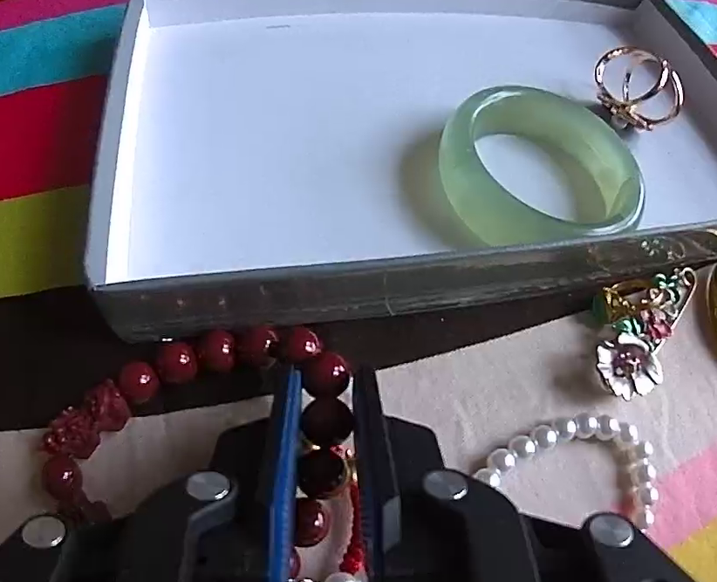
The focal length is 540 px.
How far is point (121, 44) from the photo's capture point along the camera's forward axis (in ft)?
0.559

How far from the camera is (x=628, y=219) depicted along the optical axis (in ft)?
0.539

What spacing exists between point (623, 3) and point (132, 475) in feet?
1.105

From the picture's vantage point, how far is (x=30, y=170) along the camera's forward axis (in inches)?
6.84

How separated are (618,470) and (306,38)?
0.213 metres

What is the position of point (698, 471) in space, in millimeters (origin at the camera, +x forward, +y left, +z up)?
(143, -111, -61)

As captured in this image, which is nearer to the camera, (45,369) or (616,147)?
(45,369)

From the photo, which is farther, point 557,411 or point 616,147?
point 616,147

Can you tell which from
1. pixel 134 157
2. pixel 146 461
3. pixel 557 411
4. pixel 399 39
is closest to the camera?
pixel 146 461

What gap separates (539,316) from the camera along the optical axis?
0.166 metres

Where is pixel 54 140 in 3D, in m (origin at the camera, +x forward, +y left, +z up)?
(0.182, 0.120, 0.058)

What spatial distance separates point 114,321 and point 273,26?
16.6cm

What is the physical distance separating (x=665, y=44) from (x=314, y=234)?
0.244 meters

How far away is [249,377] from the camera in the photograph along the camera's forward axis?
146 millimetres

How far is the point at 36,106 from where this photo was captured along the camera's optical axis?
19.2 centimetres

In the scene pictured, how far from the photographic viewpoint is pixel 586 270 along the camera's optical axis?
0.524ft

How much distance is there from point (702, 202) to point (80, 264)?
0.250 meters

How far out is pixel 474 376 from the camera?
154 mm

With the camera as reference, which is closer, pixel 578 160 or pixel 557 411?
pixel 557 411

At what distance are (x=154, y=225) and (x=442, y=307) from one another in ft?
0.308

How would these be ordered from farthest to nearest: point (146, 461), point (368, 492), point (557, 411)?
point (557, 411), point (146, 461), point (368, 492)

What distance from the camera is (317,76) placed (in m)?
0.211

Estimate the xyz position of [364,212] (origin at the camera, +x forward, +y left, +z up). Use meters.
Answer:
(0.176, -0.002, 0.026)
